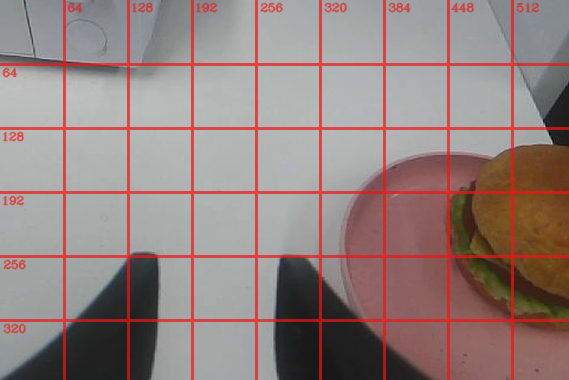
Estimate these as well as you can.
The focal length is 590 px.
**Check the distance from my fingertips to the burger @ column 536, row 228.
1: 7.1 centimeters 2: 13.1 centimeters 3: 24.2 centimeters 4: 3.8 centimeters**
3

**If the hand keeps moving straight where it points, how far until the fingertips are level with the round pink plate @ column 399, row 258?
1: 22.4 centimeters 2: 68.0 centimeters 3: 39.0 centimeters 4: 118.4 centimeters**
1

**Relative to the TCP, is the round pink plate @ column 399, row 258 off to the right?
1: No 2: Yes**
2

